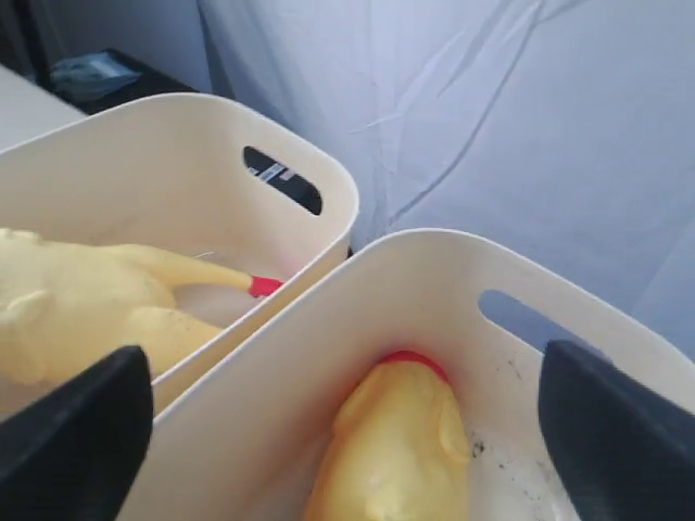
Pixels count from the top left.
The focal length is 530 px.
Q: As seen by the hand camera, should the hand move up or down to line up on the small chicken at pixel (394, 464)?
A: Down.
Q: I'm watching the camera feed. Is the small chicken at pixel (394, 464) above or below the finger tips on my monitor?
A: Below.
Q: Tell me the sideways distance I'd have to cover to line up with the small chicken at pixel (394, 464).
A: Right by 2.2 cm.
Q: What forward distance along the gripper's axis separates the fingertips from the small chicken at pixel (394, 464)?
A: 9.4 cm.
